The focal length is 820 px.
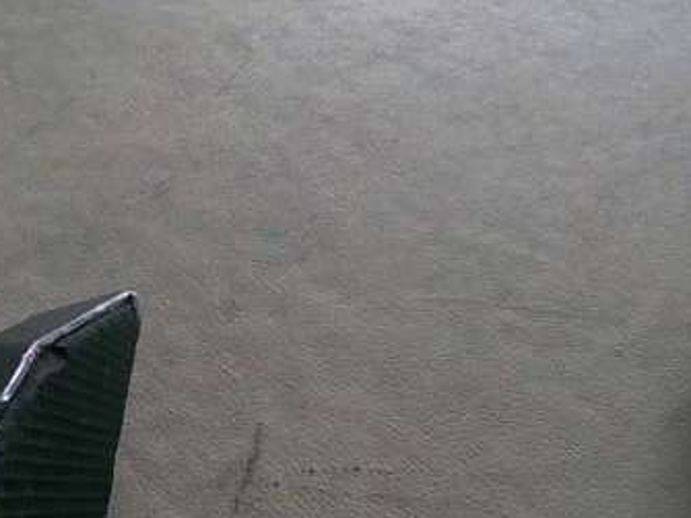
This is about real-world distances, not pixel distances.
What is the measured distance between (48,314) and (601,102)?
0.308 feet

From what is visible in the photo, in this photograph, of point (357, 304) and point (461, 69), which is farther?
point (461, 69)

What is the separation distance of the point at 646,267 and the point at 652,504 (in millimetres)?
34

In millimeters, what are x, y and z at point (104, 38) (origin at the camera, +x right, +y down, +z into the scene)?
(-45, -41, 152)

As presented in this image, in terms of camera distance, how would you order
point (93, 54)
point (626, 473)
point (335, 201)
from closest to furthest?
point (626, 473), point (335, 201), point (93, 54)

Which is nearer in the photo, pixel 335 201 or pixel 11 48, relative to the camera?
pixel 335 201

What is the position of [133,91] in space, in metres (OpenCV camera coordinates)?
(-0.037, -0.029, 0.141)

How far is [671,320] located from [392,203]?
0.042m

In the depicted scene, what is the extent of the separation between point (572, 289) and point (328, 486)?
0.043 metres

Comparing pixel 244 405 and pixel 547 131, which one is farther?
pixel 547 131

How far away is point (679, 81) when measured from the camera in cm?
13.9

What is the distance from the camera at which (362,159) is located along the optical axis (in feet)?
0.420

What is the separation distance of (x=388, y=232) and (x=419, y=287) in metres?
0.011

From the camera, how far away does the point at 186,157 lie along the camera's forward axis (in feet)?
0.426

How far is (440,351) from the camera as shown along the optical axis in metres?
0.106

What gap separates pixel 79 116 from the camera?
137 millimetres

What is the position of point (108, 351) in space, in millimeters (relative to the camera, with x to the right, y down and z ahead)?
(-27, 10, 93)

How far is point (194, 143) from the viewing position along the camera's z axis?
132 millimetres

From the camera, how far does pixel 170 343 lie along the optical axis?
10.8cm

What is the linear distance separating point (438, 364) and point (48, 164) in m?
0.070

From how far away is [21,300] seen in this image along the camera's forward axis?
4.44 inches

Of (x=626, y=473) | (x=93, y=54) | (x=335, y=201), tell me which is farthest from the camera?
(x=93, y=54)

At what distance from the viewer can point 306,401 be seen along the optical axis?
0.102 metres
